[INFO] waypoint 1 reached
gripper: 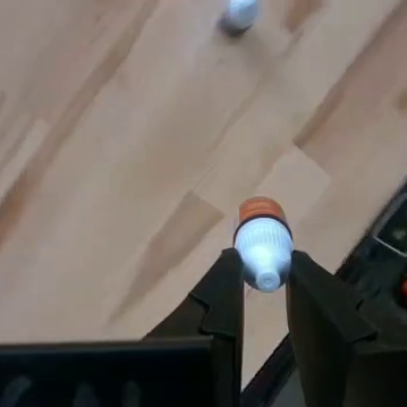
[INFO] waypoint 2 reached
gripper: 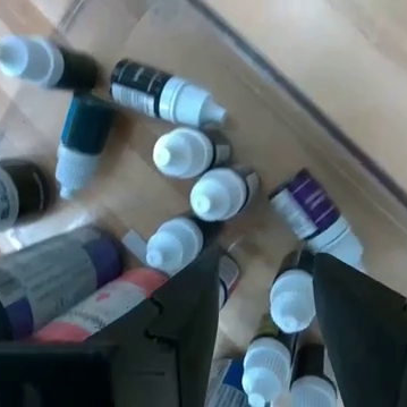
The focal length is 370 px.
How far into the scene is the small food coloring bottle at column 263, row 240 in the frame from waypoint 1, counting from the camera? The depth is 4.1 inches.
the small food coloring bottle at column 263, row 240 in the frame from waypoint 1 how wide 0.7 inches
